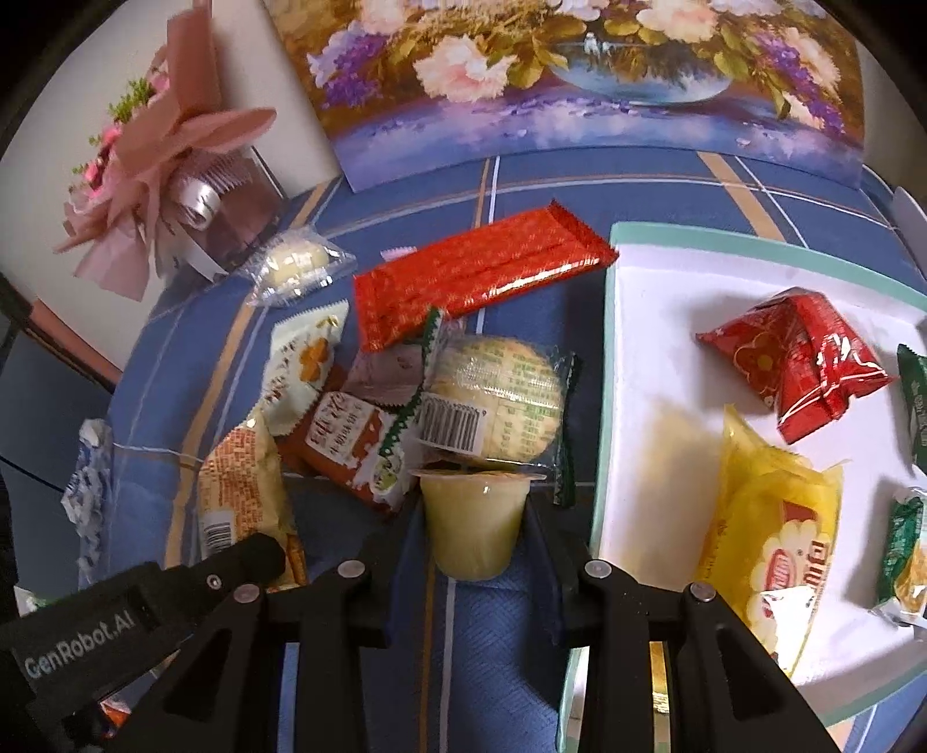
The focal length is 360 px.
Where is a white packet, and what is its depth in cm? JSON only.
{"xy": [306, 359], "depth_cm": 19.2}
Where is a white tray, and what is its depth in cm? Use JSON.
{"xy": [650, 347], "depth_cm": 15.1}
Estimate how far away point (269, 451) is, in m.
0.133
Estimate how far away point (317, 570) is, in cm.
15.4
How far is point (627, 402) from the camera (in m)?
0.144
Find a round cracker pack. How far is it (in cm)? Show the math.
Location: (499, 395)
Edges: (425, 390), (562, 407)
Apparent size = √((562 - 425)² + (407 - 390)²) = 138 px
Real size ≈ 5.2 cm
Distance from the camera = focal length · real size / apparent size = 360 · 5.2 / 138 = 13.6 cm
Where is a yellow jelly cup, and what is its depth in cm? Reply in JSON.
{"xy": [473, 521], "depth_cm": 10.7}
